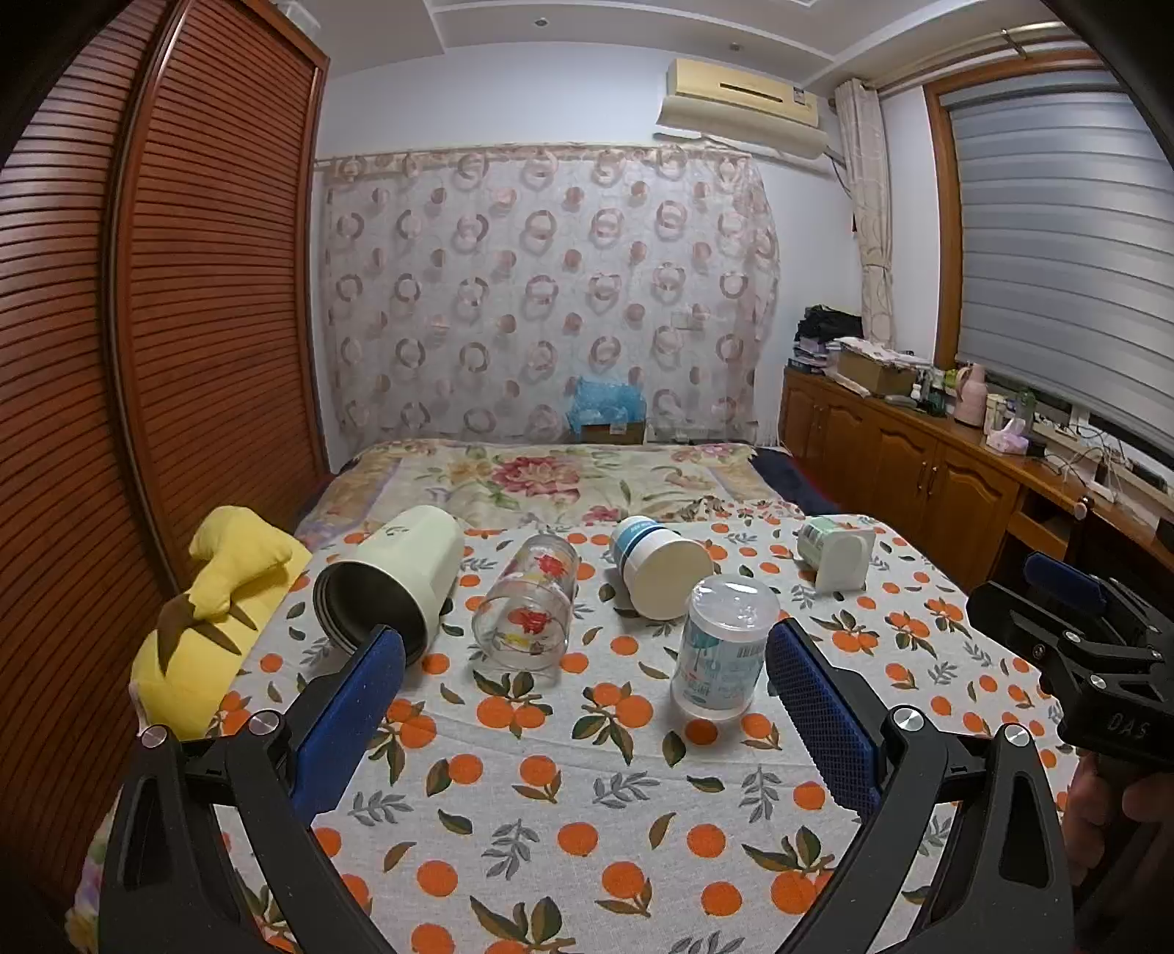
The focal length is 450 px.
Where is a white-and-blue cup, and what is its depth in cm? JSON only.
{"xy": [661, 566], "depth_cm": 33.4}
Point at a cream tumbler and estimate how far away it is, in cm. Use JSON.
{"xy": [389, 577], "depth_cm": 25.9}
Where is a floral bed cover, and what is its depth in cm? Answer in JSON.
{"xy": [558, 478], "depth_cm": 132.3}
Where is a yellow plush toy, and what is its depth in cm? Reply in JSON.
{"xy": [213, 617], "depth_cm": 40.1}
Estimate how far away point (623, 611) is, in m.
0.363
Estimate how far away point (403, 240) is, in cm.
177.7
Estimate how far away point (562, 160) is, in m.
1.700
